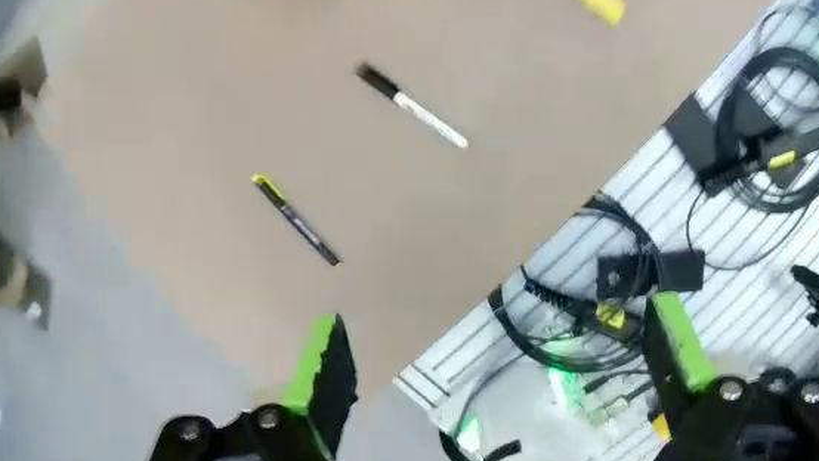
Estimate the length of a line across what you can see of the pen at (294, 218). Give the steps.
Physical span ≈ 13.2 cm
Edge pixels: (256, 175), (335, 265)
Apparent span = √((335 − 256)² + (265 − 175)²) = 120 px
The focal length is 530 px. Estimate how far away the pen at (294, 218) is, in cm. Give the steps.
Depth = focal length × physical span ÷ apparent span = 530 × 13.2 ÷ 120 = 58.3 cm
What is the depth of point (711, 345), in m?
0.724
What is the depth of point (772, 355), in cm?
72.7
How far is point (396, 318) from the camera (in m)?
0.572
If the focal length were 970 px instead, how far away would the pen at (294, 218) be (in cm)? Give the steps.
Depth = focal length × physical span ÷ apparent span = 970 × 13.2 ÷ 120 = 106.7 cm
